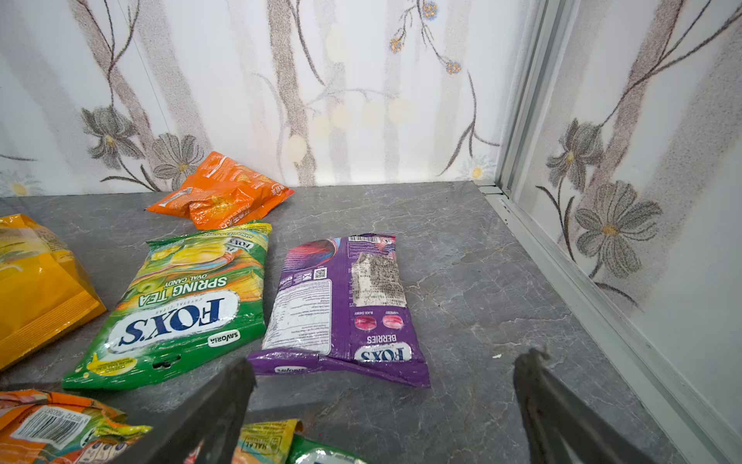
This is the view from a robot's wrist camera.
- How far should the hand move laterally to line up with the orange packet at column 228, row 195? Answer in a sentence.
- Taken left-right from the claw, the orange packet at column 228, row 195 is located 0.208 metres left.
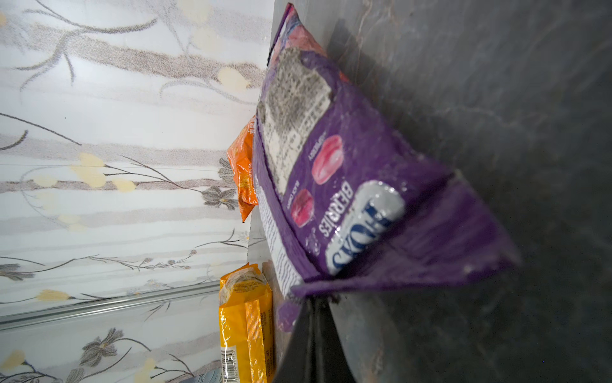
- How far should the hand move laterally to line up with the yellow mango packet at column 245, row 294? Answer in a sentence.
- Taken left-right from the claw, the yellow mango packet at column 245, row 294 is located 0.090 metres left.
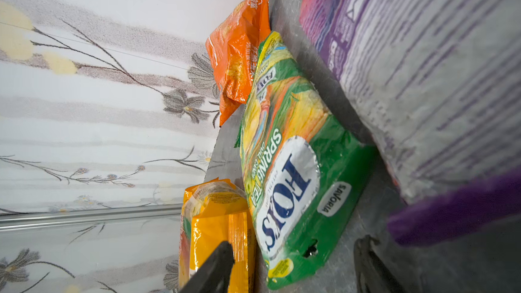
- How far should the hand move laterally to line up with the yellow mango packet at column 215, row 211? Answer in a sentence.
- Taken left-right from the claw, the yellow mango packet at column 215, row 211 is located 0.074 metres left.
